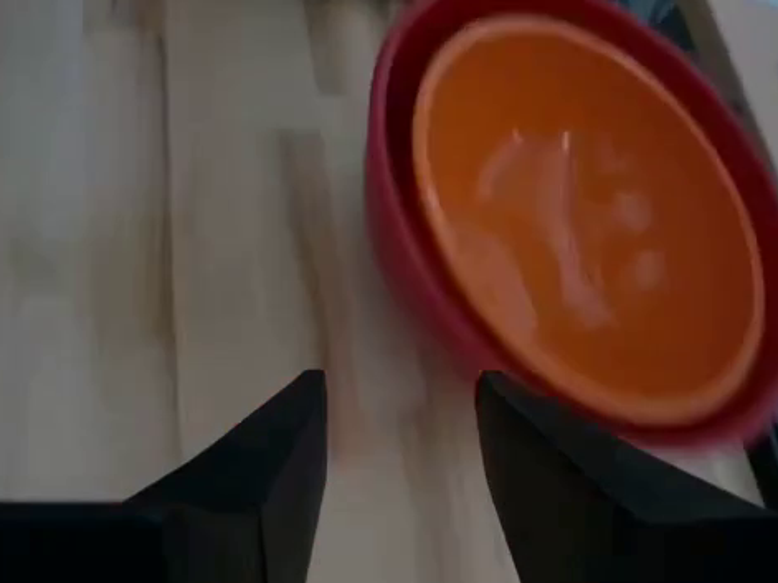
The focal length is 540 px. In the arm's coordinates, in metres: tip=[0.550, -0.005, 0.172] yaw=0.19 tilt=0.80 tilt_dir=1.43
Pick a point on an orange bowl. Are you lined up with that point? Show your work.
Orange bowl: pixel (583, 208)
Where the gripper would land if lowered straight down: (255, 465)
Error right in the picture ~ 0.187 m
Error up in the picture ~ 0.156 m
Picture right, in the arm's axes = (cos(yaw), sin(yaw)) = (cos(0.19), sin(0.19)) = (0.982, 0.189)
Picture up, in the arm's axes = (-sin(yaw), cos(yaw)) = (-0.189, 0.982)
Move = error right * picture right + error up * picture up = 0.187 * (0.982, 0.189) + 0.156 * (-0.189, 0.982) = (0.154, 0.189) m
Goal = tip + move = (0.550, -0.005) + (0.154, 0.189) = (0.704, 0.184) m
Length of the move = sqrt(0.154**2 + 0.189**2) = 0.244 m
Lined up (within 0.02 m)? 0.244 >= 0.02, so no
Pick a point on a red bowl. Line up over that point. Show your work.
Red bowl: pixel (430, 23)
Where the gripper would land if lowered straight down: (255, 465)
Error right in the picture ~ 0.055 m
Error up in the picture ~ 0.203 m
Picture right, in the arm's axes = (cos(yaw), sin(yaw)) = (cos(0.19), sin(0.19)) = (0.982, 0.189)
Picture up, in the arm's axes = (-sin(yaw), cos(yaw)) = (-0.189, 0.982)
Move = error right * picture right + error up * picture up = 0.055 * (0.982, 0.189) + 0.203 * (-0.189, 0.982) = (0.016, 0.210) m
Goal = tip + move = (0.550, -0.005) + (0.016, 0.210) = (0.566, 0.205) m
Length of the move = sqrt(0.016**2 + 0.210**2) = 0.211 m
Lined up already (within 0.02 m)? 0.211 >= 0.02, so no
